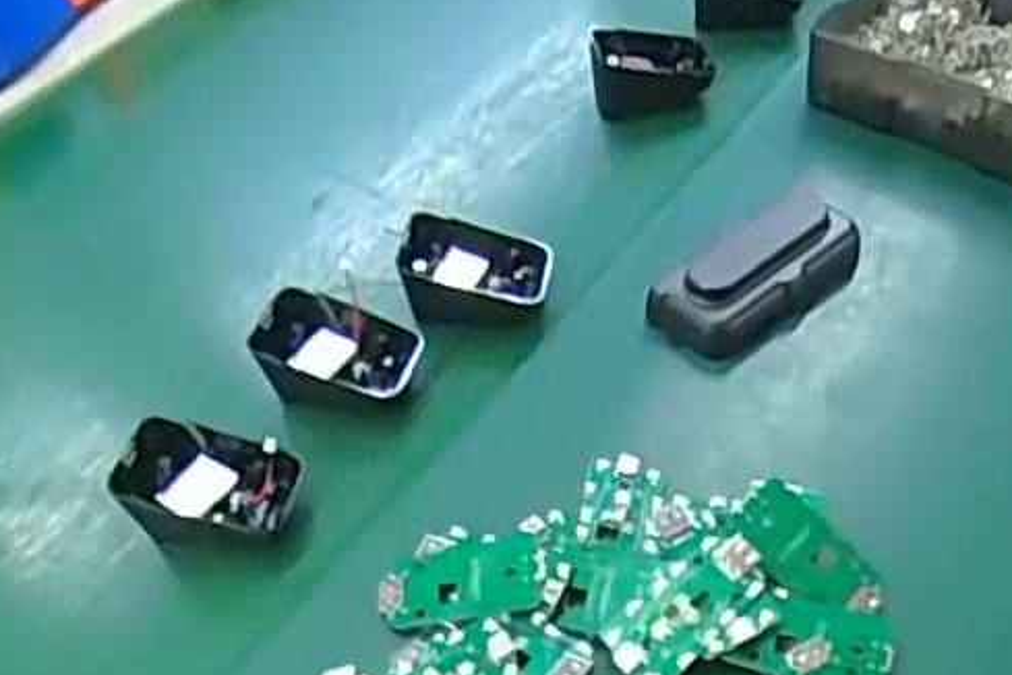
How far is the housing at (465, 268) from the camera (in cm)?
57.7
